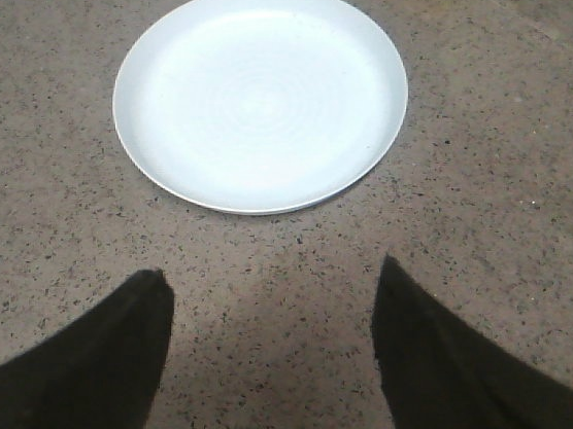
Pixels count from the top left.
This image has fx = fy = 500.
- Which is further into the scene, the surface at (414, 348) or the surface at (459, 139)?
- the surface at (459, 139)
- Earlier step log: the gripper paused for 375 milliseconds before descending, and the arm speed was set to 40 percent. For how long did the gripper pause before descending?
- 375 milliseconds
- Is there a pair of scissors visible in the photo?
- No, there is no pair of scissors visible in the photo.
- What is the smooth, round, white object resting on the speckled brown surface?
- A plate
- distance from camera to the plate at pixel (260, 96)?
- approx. 332 millimeters
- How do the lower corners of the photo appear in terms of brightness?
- Very dark
